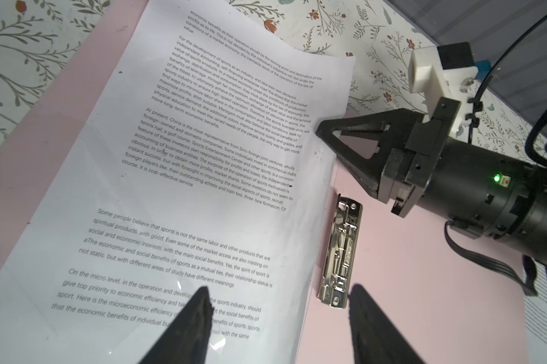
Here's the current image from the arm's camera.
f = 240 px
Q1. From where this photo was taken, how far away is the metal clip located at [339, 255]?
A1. 237 mm.

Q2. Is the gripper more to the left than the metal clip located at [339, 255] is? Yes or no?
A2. Yes.

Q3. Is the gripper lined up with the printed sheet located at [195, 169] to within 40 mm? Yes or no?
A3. No.

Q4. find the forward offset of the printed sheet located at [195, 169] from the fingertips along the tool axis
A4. 123 mm.

